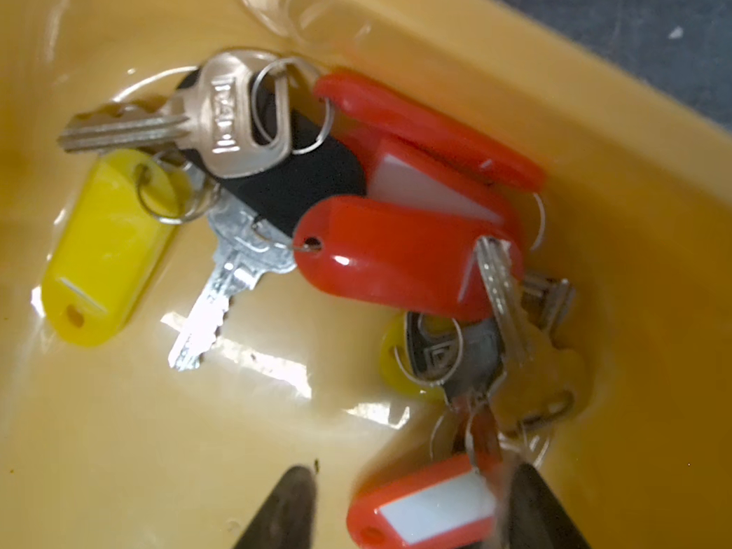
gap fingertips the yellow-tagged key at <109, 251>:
8.0 cm
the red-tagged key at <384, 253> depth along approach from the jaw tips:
1.8 cm
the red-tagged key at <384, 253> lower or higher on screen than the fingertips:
Higher
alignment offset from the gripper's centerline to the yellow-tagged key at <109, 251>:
Left 6.7 cm; up 3.4 cm
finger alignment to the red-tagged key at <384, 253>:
Left 0.6 cm; up 3.8 cm
